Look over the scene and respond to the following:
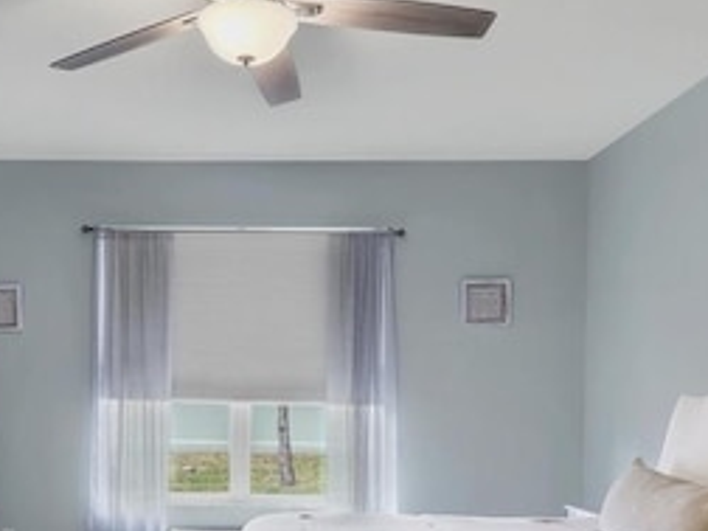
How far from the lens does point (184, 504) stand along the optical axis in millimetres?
4994

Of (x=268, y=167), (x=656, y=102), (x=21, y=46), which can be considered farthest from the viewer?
(x=268, y=167)

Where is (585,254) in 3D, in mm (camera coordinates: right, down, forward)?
(1353, -37, 5354)

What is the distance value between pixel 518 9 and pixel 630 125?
166 centimetres

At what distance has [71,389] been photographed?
4972mm

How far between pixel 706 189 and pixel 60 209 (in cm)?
346

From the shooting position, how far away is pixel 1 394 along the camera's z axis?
4938 millimetres

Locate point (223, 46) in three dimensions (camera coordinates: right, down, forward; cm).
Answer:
(-40, -64, 267)

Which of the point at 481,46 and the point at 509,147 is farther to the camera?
the point at 509,147

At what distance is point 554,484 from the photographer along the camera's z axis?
514cm

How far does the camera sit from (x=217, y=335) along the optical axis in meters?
5.08

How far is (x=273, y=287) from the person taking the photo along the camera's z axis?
5.15 metres

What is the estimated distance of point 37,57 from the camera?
3648mm

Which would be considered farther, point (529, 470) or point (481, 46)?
point (529, 470)

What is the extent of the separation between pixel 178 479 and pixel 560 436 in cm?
230

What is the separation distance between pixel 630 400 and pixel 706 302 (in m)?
0.85

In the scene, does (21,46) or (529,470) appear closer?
(21,46)

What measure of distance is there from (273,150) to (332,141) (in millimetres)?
370

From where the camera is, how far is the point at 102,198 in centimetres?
515

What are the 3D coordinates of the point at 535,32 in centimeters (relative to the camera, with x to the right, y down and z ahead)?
(68, -87, 358)

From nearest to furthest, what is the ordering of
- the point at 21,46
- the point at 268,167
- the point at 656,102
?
the point at 21,46 < the point at 656,102 < the point at 268,167

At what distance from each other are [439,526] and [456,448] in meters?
1.96

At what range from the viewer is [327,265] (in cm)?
520
